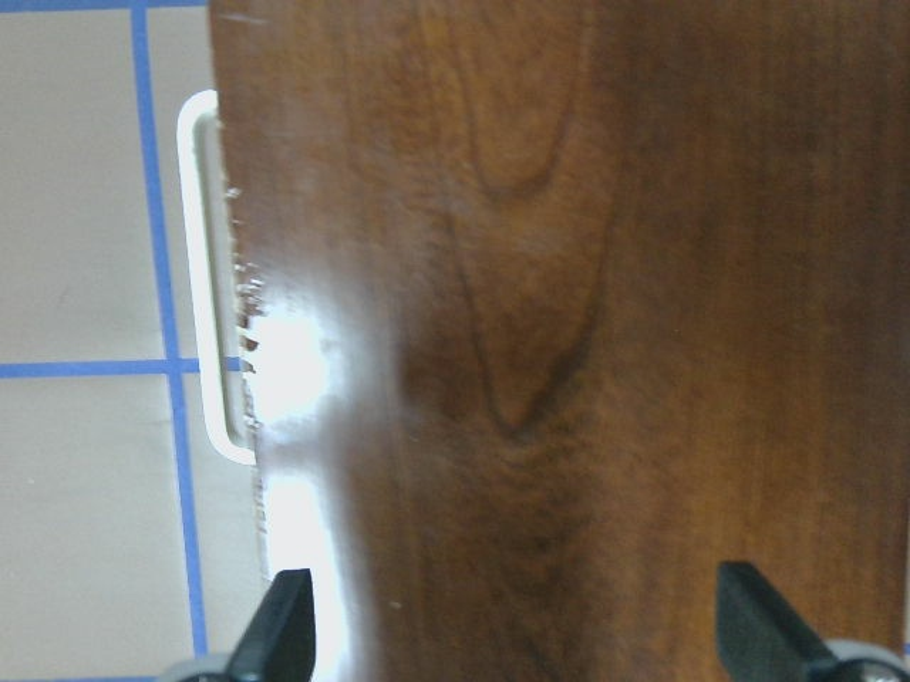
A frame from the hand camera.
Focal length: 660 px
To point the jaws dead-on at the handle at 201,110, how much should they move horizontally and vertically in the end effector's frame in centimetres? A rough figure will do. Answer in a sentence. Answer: The lateral and vertical move bringing the gripper in line with the handle at 201,110 is 13 cm to the left and 14 cm up.
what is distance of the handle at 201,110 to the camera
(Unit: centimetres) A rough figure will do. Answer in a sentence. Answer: Judging by eye, the handle at 201,110 is 29 cm from the camera.
